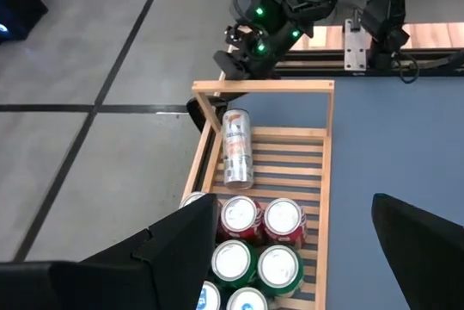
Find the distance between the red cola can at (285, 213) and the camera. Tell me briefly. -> That's 40 centimeters.
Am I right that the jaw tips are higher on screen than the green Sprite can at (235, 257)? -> Yes.
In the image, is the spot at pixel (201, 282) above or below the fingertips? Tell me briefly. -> In the image, the spot at pixel (201, 282) is below the fingertips.
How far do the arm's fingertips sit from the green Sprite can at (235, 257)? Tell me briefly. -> It's 30 centimeters.
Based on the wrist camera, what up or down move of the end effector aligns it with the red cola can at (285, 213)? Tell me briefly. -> It's 16 centimeters down.
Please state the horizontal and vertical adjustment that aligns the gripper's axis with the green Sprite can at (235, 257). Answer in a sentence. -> It's 6 centimeters left and 20 centimeters down in the gripper's frame.
